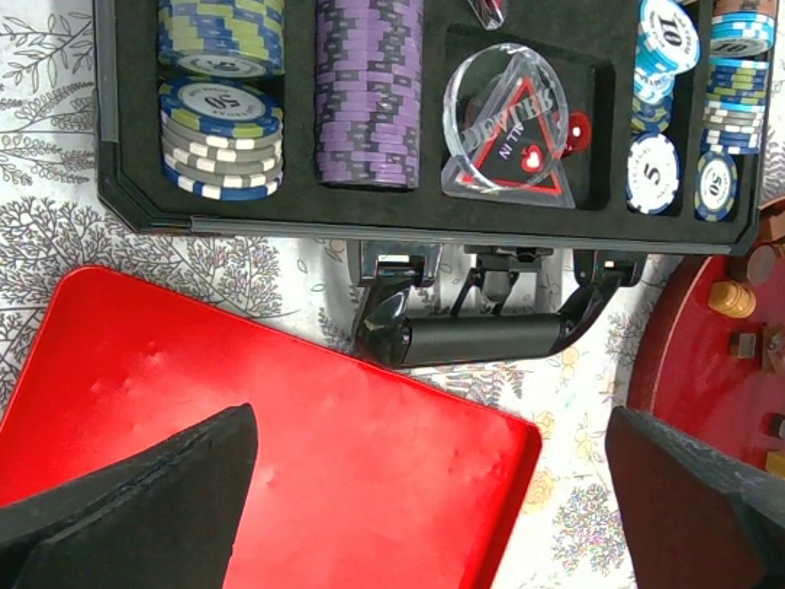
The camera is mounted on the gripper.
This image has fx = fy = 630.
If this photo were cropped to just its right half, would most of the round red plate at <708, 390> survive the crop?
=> Yes.
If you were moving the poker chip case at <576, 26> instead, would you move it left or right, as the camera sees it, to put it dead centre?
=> Left.
